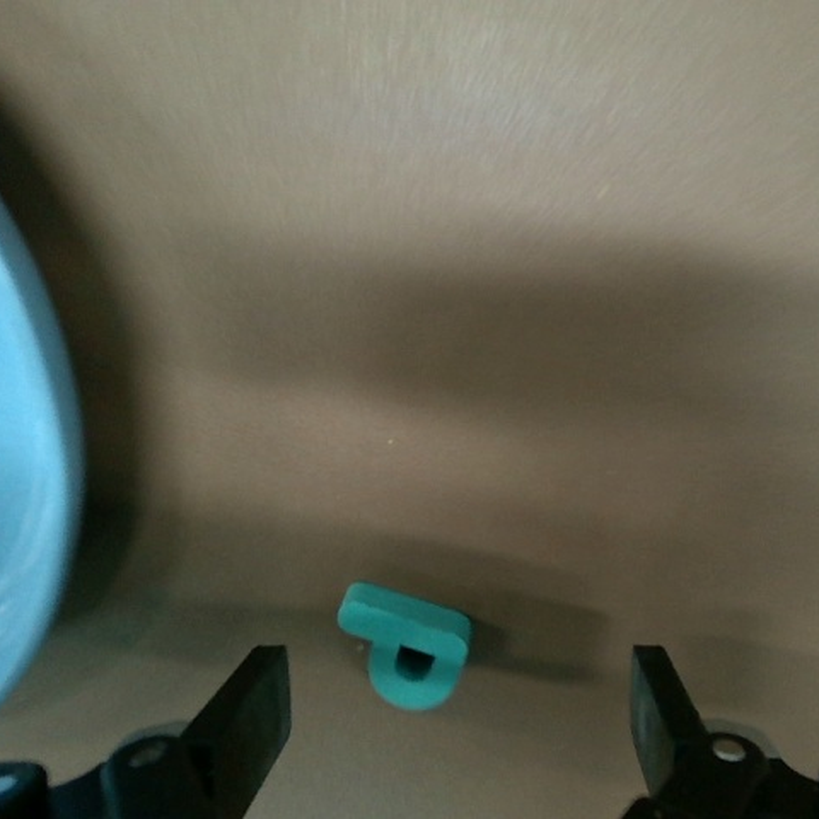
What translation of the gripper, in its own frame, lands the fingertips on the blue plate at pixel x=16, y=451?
92 millimeters left, 57 millimeters up, 22 millimeters back

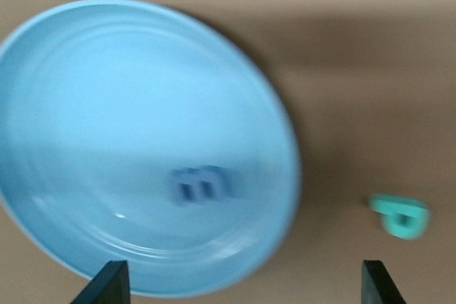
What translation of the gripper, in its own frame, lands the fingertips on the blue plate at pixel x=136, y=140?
76 millimeters left, 41 millimeters up, 92 millimeters forward

